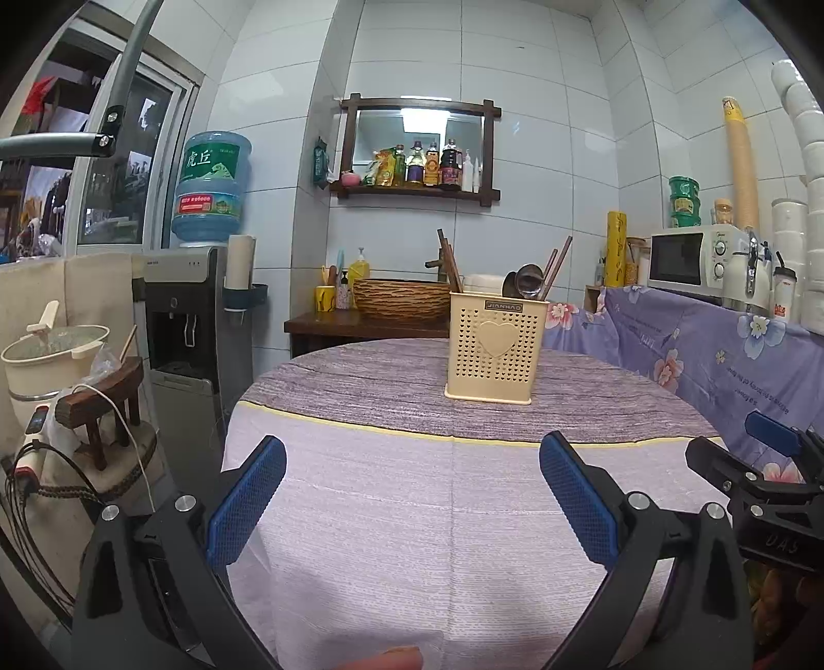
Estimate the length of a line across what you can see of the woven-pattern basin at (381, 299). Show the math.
Real span ~ 13.5 cm
Opposite edges: (400, 320), (402, 280)
Span in pixels = sqrt((402 - 400)**2 + (320 - 280)**2) = 40 px
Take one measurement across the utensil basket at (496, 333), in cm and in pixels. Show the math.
Real span ~ 13.1 cm
Opposite edges: (449, 344), (538, 352)
Span in pixels = sqrt((538 - 449)**2 + (352 - 344)**2) = 89 px
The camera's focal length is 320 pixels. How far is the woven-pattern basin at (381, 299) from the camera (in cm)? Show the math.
Depth = focal length * real span / span in pixels = 320 * 13.5 / 40 = 108.0 cm
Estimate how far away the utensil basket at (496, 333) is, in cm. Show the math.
Depth = focal length * real span / span in pixels = 320 * 13.1 / 89 = 47.1 cm
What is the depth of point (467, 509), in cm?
23.2
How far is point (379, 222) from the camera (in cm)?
138.7
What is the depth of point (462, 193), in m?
1.27
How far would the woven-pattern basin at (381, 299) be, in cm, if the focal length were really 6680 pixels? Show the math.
Depth = focal length * real span / span in pixels = 6680 * 13.5 / 40 = 2254.5 cm
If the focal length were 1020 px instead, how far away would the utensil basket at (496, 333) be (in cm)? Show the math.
Depth = focal length * real span / span in pixels = 1020 * 13.1 / 89 = 150.1 cm
